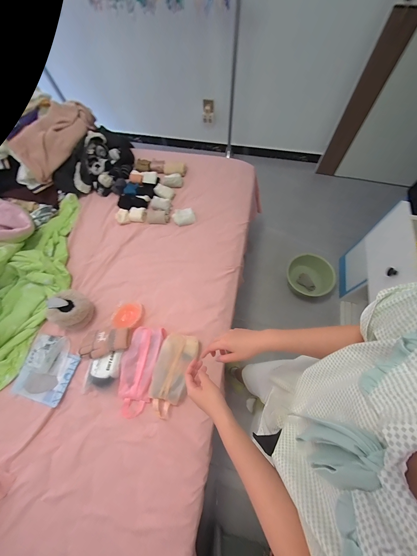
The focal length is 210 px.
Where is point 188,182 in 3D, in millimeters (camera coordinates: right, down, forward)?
(-102, -497, 1149)

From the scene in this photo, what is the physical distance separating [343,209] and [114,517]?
80.17 inches

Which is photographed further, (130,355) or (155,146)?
(155,146)

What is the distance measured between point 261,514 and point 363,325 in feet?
1.017

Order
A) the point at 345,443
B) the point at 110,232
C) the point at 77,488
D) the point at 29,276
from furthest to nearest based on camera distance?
the point at 110,232
the point at 29,276
the point at 77,488
the point at 345,443

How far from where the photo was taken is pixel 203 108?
6.021ft

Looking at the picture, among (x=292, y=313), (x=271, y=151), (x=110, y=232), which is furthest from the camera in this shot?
(x=271, y=151)

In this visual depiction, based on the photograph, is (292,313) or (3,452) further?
(292,313)

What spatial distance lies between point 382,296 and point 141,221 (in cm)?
98.9

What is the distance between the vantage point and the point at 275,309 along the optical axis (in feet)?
4.904

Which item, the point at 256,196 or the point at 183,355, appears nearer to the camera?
the point at 183,355

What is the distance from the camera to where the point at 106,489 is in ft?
2.033

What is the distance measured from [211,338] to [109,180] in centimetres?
94.6

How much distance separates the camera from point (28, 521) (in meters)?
0.600

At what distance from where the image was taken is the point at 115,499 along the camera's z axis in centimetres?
60.9

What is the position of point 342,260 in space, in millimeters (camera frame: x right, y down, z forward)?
(926, -110, 1442)

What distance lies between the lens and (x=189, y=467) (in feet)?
2.084

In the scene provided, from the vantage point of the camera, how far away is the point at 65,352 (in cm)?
79.7

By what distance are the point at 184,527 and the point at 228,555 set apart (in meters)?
0.511

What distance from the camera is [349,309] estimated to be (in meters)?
1.411

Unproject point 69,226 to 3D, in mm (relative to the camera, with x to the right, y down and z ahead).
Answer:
(-680, -248, 1064)

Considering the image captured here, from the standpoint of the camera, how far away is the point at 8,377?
30.28 inches

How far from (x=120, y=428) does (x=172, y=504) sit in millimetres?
276
